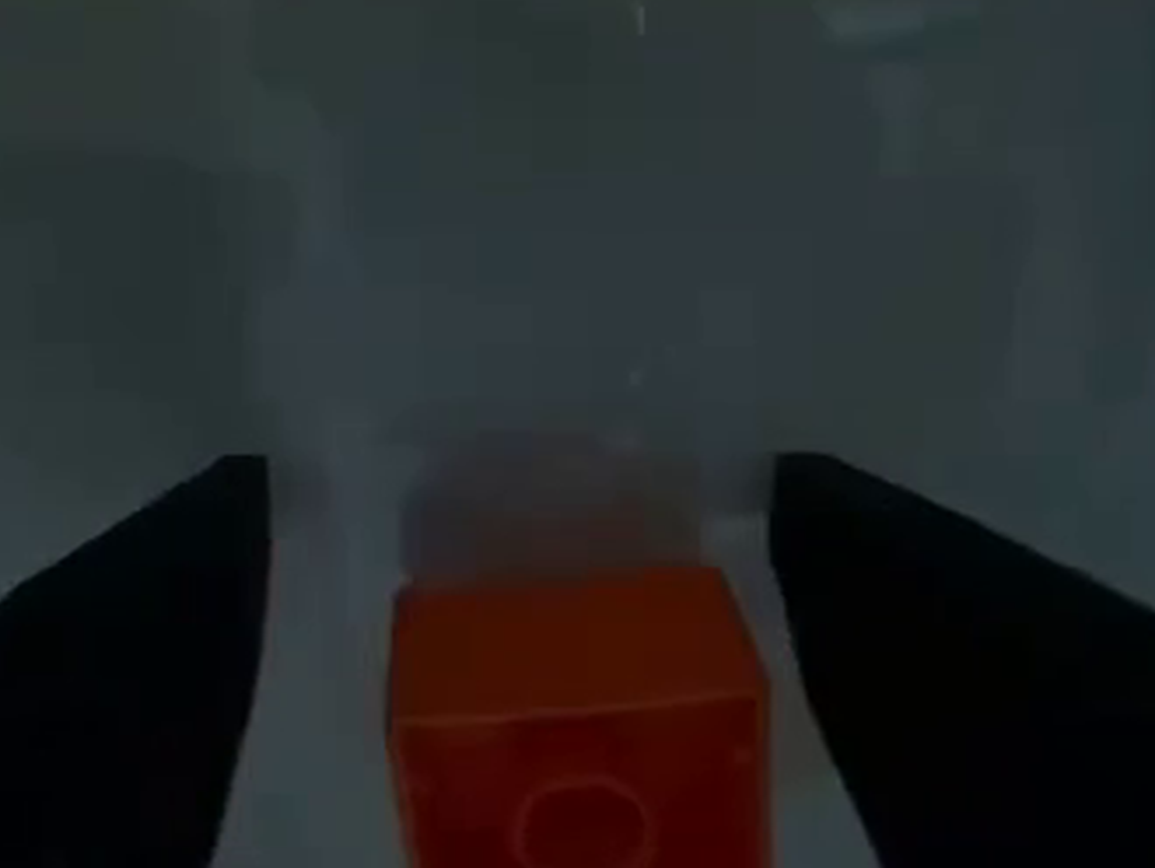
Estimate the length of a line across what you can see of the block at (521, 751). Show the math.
Real size ≈ 3.4 cm
Opposite edges: (390, 754), (764, 746)
Size in the image = √((764 - 390)² + (754 - 746)²) = 374 px
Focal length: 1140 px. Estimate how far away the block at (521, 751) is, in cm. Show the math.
Distance = focal length · real size / size in the image = 1140 · 3.4 / 374 = 10.4 cm
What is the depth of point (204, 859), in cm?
8.6
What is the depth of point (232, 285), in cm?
11.6
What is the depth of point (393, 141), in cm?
11.2
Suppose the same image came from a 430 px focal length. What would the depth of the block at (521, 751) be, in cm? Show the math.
Distance = focal length · real size / size in the image = 430 · 3.4 / 374 = 3.9 cm
